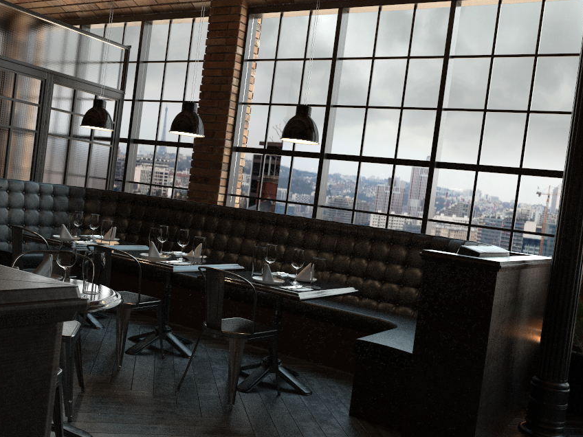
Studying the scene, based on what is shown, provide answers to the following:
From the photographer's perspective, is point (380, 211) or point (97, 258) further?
point (380, 211)

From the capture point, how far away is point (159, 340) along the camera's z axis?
5.33 m

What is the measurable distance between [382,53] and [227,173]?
2.23 m

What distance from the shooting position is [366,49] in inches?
248

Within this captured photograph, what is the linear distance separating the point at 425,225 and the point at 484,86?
1.40 meters

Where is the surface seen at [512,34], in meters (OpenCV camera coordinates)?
(2.02, -1.69, 5.51)

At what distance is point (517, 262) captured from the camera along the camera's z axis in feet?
12.2

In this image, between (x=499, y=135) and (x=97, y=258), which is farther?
(x=499, y=135)

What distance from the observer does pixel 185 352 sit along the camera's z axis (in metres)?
4.90

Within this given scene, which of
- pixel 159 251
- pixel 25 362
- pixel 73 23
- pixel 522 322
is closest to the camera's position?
pixel 25 362

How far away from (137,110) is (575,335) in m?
5.86

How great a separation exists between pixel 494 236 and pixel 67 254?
3.86 meters

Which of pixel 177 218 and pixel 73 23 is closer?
pixel 177 218

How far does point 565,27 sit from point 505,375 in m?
3.19

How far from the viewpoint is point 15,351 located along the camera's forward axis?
0.94m

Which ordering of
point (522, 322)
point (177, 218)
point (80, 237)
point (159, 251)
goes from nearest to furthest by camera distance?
point (522, 322) < point (159, 251) < point (80, 237) < point (177, 218)

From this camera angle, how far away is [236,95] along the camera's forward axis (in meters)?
7.12

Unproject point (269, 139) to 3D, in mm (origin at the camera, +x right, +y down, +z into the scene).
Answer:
(-252, -892, 6926)

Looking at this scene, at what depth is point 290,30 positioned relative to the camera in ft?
22.4

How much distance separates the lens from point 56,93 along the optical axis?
23.7 feet

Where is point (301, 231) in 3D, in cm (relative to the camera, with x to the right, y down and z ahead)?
(10, 13, 596)

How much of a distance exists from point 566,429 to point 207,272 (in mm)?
2732

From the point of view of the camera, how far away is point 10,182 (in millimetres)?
6424
